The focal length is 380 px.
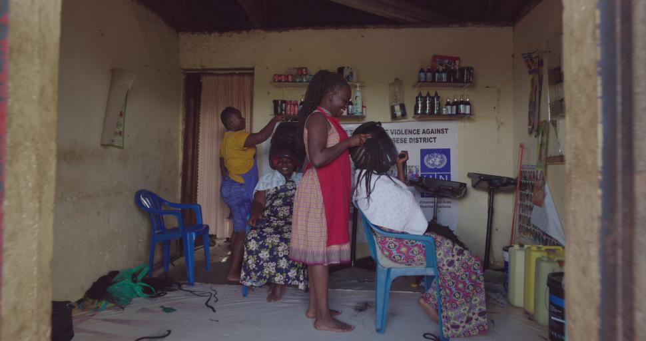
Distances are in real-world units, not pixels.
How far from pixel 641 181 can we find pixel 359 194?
162cm

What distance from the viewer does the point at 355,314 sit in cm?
256

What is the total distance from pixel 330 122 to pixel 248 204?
1.55m

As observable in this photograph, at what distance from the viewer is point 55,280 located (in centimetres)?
250

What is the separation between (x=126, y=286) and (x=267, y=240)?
113 centimetres

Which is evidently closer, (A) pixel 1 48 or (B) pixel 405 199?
(A) pixel 1 48

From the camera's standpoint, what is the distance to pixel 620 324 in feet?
2.30

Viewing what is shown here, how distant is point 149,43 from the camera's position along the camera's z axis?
3.73 m

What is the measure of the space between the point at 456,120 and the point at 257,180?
7.28 feet

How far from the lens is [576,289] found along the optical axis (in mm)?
804

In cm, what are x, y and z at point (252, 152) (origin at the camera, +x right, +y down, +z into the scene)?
(-68, -18, 360)

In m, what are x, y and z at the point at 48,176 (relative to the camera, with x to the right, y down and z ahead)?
(-0.62, 0.01, 0.85)

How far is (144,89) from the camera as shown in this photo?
362cm

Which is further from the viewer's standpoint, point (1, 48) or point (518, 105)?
point (518, 105)

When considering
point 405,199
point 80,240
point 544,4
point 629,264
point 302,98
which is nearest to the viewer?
point 629,264

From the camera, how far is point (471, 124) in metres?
4.06

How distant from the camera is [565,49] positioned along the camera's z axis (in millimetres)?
835

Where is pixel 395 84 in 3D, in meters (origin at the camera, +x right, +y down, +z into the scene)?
(0.80, -0.94, 4.10)

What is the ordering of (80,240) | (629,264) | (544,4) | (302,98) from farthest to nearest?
(302,98), (544,4), (80,240), (629,264)

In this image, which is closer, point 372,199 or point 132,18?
point 372,199

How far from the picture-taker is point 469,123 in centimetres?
406

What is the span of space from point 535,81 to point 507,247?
1534 millimetres

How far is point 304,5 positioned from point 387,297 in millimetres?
4186
